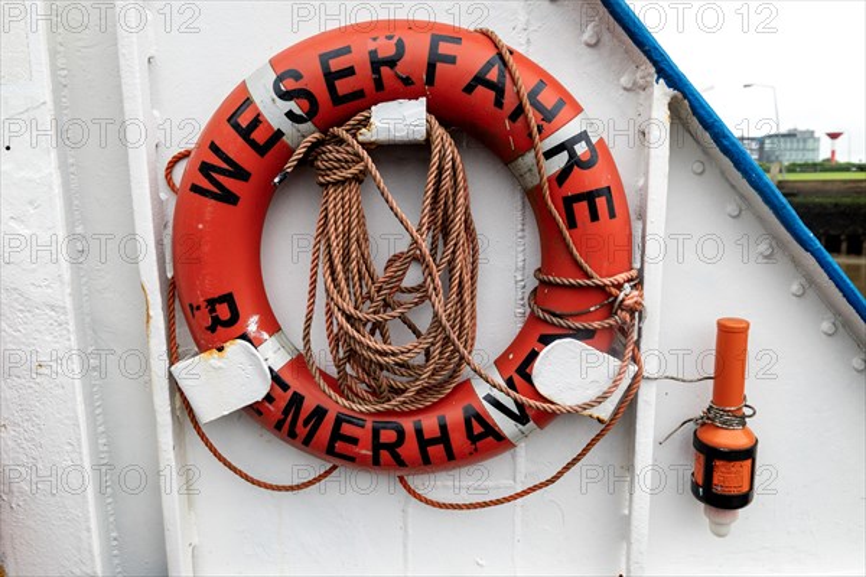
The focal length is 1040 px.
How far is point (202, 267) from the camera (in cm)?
171.2
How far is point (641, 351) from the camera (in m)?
1.78
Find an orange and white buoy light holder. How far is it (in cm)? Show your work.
Pixel: (726, 434)
Edge pixels: (718, 535), (732, 319)
Apparent size = sqrt((732 - 718)**2 + (535 - 319)**2) = 216 px
Real size ~ 37.0 cm
Distance from the camera = focal length * real size / apparent size = 1040 * 37.0 / 216 = 178.1 cm
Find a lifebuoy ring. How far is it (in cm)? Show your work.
Pixel: (329, 103)
Edge pixels: (251, 414), (528, 59)
Apparent size = sqrt((528 - 251)**2 + (414 - 59)**2) = 450 px
Real size ~ 73.0 cm
Distance from the camera = focal length * real size / apparent size = 1040 * 73.0 / 450 = 168.7 cm
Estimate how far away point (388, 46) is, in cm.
163.9
